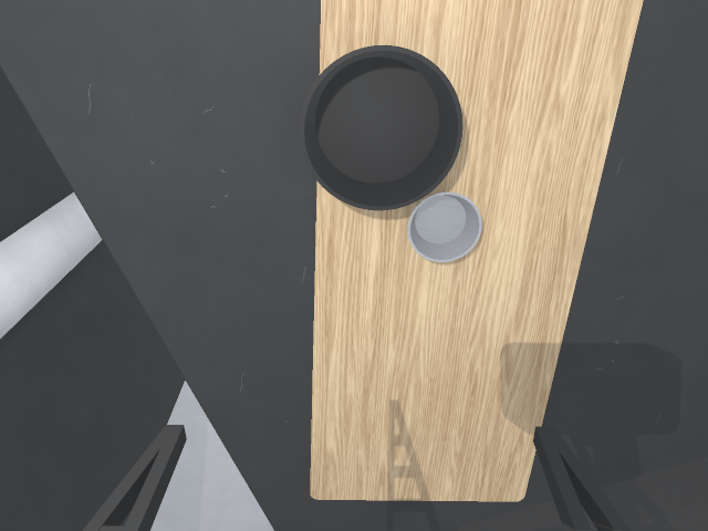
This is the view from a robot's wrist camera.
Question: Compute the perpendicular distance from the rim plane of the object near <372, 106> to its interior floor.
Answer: About 4 cm

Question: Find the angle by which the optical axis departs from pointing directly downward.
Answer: About 24°

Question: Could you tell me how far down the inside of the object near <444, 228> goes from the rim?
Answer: About 2 cm

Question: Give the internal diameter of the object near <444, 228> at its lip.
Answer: About 5 cm

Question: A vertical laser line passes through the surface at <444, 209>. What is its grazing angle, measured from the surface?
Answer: About 90°

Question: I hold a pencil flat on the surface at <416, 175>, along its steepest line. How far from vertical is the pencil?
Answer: About 11°

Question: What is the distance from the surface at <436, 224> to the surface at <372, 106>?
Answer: About 10 cm

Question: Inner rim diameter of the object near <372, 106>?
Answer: About 10 cm

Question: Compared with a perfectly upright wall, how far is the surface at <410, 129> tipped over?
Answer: About 90°

